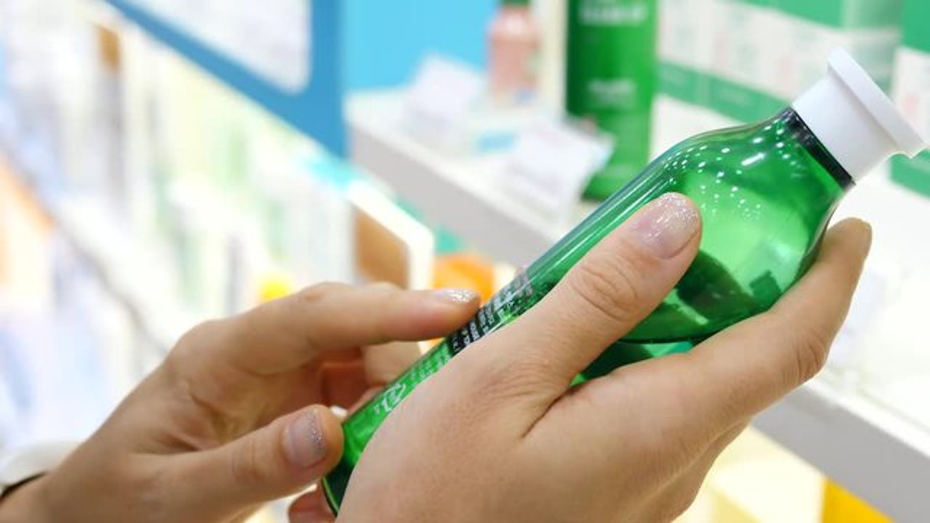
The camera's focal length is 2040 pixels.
The white bottle cap located at (856, 118) lies at roughly 55.4 cm from the camera.
